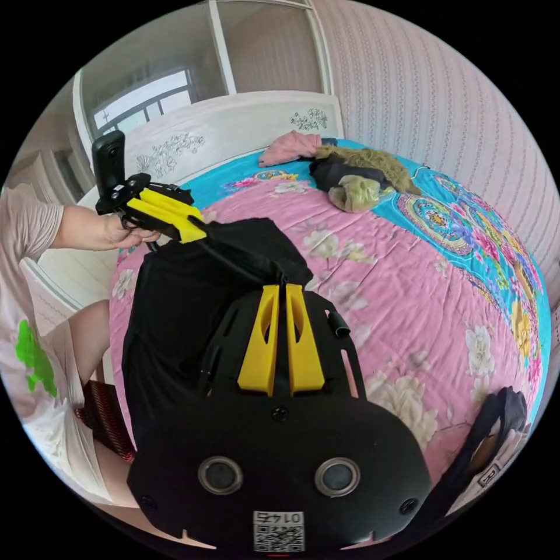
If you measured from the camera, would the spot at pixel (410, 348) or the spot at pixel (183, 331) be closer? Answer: The spot at pixel (410, 348).
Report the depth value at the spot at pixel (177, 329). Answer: 30.5 cm.
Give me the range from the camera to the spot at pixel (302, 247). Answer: 41.4 cm.
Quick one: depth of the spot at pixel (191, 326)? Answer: 30.5 cm.
